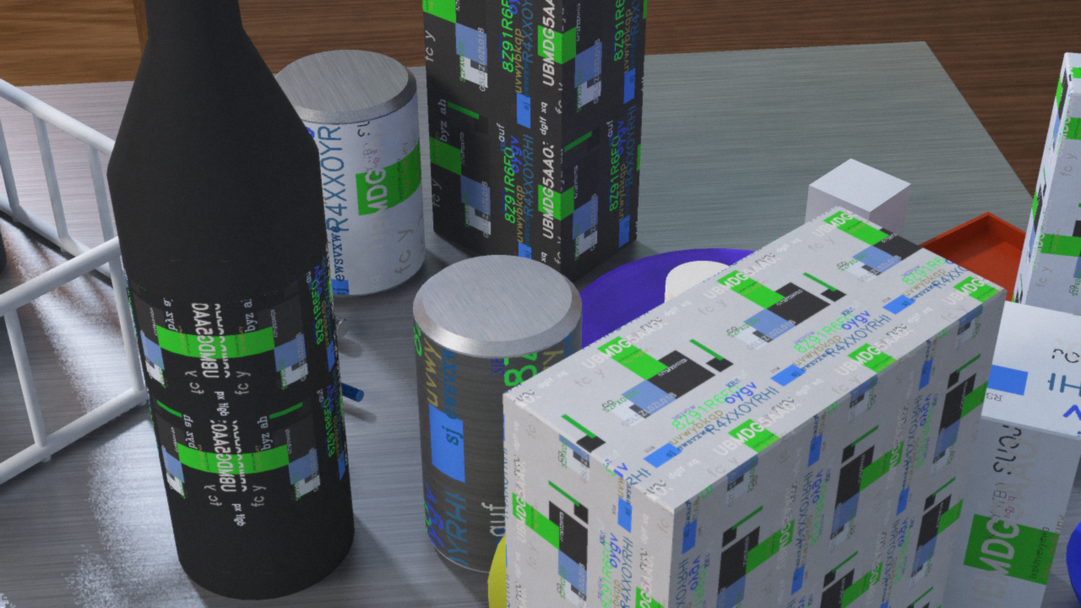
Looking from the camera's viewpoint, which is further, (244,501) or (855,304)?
(244,501)

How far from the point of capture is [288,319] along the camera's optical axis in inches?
22.76

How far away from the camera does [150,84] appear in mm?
536

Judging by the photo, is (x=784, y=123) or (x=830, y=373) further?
(x=784, y=123)

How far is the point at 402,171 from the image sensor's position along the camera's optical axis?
2.595 ft

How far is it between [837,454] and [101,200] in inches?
18.97

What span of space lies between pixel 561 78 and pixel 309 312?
22.2cm

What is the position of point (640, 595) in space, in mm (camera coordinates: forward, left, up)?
(423, -27, -78)

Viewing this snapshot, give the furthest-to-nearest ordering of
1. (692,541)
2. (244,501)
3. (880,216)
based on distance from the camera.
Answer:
(880,216)
(244,501)
(692,541)

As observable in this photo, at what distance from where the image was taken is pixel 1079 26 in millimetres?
2930

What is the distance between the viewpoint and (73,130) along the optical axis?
785 millimetres

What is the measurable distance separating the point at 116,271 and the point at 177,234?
17.4 centimetres

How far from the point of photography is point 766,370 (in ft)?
1.450

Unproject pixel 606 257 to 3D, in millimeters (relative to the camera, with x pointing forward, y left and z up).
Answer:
(849, -36, 25)

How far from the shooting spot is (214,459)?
60.5 centimetres

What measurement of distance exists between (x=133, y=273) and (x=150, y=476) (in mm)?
169

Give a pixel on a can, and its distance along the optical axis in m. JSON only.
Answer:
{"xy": [364, 165], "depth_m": 0.774}

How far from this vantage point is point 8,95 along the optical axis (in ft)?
2.677
